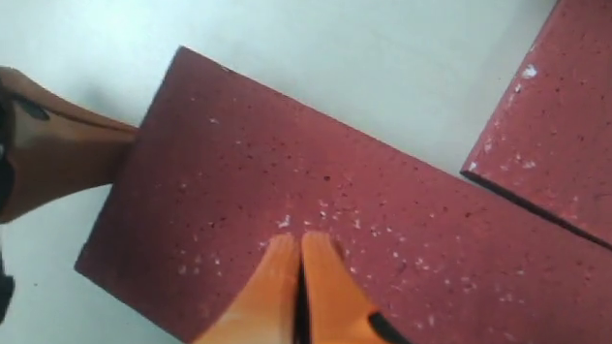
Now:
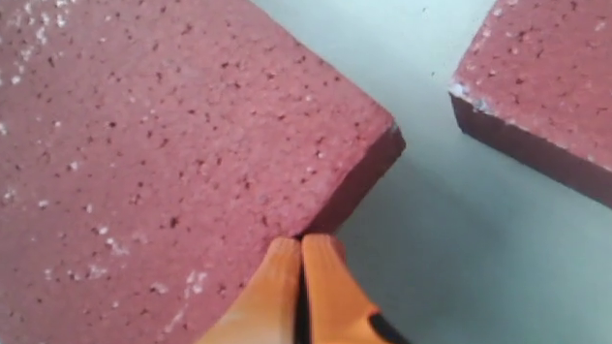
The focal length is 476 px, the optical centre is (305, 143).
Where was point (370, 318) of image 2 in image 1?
on the gripper
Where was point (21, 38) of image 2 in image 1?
out of view
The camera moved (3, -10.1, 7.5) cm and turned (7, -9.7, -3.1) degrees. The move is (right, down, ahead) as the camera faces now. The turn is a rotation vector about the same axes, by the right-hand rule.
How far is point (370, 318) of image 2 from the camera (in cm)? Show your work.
In image 1: it moves with the camera, so can't triangulate
Depth by eye ≈ 8.0 cm
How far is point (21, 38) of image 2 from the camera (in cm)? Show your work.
In image 1: out of view, so can't triangulate
Depth by eye ≈ 16.1 cm
